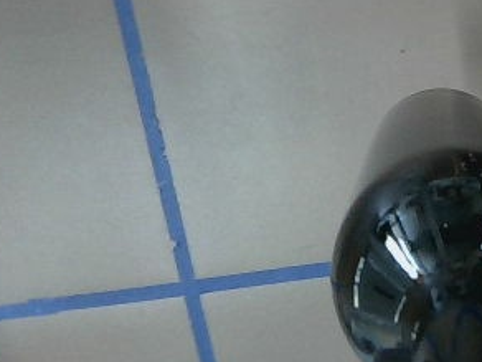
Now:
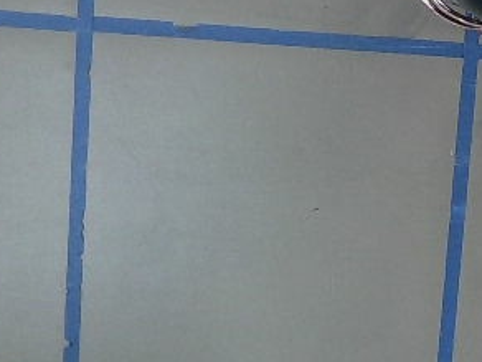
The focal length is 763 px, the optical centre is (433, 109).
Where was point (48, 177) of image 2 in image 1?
[107, 75]
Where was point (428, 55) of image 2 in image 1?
out of view
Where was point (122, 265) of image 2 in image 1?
[209, 152]
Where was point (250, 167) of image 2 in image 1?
[319, 20]
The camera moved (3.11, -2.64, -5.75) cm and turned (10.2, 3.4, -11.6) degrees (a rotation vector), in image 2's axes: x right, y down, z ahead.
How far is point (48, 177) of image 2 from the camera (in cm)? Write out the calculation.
Same point in image 1: (107, 75)
Lens distortion: small
Without the rotation = (107, 75) rotated by (-10.2, -3.4, 11.6) degrees = (52, 140)
Shift in y = 140 - 177 = -37 px
Pixels from centre = 140 - 109 = 31 px
Depth = (focal length * move down - pixels from centre * move ahead) / shift = (763 * (-2.64) - 31 * (-5.75)) / (-37) = (-2014.32 - (-178.25)) / (-37) = -1836.07 / (-37) = 49.6 cm
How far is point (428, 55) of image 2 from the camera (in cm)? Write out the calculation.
Same point in image 1: out of view, so can't triangulate
Depth by eye ~ 49.0 cm
